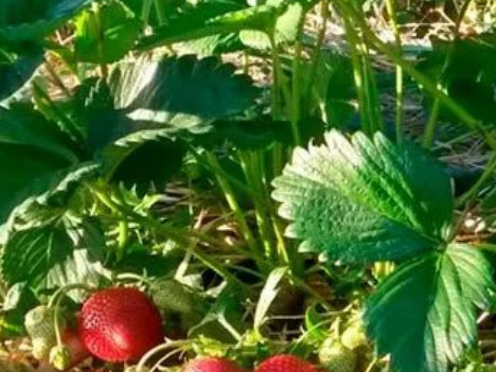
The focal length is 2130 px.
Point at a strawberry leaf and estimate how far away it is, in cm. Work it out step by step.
Position in the image: (365, 199)
Endpoints: (276, 189), (452, 208)
Span in pixels = sqrt((452 - 276)^2 + (208 - 189)^2) = 177 px
Actual span: about 7.7 cm
Depth = focal length * actual span / span in pixels = 2130 * 7.7 / 177 = 92.7 cm
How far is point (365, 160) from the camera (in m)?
0.930
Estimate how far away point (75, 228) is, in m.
1.006
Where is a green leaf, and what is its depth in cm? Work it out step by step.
Position in the image: (162, 98)
Endpoints: (77, 114), (251, 82)
Span in pixels = sqrt((251 - 77)^2 + (114 - 82)^2) = 177 px
Actual span: about 8.1 cm
Depth = focal length * actual span / span in pixels = 2130 * 8.1 / 177 = 97.5 cm
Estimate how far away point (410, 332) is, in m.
0.896
